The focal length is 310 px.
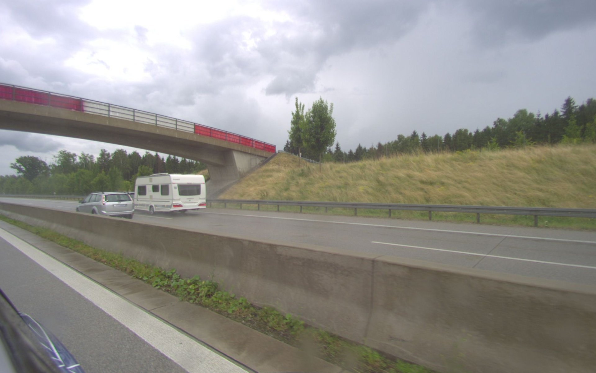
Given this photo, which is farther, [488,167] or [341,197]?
[341,197]

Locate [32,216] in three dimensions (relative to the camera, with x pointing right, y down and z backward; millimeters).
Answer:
(-11040, 1286, -13120)

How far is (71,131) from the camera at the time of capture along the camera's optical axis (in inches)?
1005

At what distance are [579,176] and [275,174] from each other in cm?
2385

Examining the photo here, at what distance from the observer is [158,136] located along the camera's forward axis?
29.2 meters

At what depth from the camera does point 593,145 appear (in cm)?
1734

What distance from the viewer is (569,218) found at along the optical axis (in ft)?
45.3

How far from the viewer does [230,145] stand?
34.9 metres

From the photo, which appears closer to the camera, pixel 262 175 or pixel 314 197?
pixel 314 197

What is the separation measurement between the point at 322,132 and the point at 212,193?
14689mm

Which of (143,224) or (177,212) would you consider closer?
(143,224)

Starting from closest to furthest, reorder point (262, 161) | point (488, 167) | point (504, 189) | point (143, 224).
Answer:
1. point (143, 224)
2. point (504, 189)
3. point (488, 167)
4. point (262, 161)

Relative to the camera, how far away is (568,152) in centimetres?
1750

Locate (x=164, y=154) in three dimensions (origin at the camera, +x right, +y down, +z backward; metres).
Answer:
(-13.61, -3.15, -32.85)

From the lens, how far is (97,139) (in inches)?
1061

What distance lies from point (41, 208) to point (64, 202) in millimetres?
48651

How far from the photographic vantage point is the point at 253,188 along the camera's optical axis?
31493 mm

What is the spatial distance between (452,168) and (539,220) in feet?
24.4

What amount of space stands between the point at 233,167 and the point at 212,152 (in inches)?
112

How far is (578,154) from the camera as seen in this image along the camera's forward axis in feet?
56.0

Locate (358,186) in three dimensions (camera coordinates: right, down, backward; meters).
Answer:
(4.97, 0.07, -23.60)

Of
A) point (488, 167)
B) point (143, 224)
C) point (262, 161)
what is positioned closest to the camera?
point (143, 224)

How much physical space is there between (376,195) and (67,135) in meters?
25.0
